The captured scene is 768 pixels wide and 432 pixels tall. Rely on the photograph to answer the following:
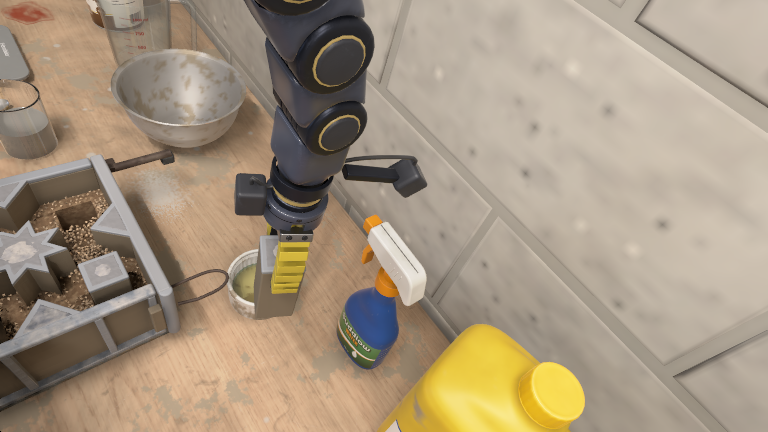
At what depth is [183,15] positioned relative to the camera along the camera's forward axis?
1023mm

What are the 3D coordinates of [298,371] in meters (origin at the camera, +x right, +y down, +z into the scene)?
(-0.111, 0.202, 0.587)

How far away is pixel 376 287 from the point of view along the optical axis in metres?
0.501

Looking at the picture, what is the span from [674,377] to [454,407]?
210 millimetres

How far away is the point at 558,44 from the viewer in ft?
1.283

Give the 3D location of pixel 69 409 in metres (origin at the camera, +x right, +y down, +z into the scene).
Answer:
(-0.348, 0.214, 0.499)

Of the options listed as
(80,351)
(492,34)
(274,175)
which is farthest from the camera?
(80,351)

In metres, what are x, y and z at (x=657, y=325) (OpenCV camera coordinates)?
(0.249, 0.100, 0.410)

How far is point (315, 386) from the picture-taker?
58.0 cm

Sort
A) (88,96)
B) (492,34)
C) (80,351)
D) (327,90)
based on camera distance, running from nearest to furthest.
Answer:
(327,90) → (492,34) → (80,351) → (88,96)

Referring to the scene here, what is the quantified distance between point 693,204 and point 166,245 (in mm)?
635

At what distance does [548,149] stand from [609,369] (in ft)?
0.782

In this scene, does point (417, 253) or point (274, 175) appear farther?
point (417, 253)

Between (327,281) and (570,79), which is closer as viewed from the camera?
(570,79)

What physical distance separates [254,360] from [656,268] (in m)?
0.468

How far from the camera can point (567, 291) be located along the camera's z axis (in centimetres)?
47.6

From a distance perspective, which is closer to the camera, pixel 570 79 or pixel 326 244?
pixel 570 79

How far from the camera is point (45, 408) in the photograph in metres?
0.495

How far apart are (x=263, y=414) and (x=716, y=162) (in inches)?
20.64

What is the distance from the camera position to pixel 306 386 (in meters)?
0.577

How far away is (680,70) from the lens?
32.8 centimetres

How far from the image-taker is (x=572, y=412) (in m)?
0.348

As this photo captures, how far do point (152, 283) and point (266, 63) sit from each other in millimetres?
486
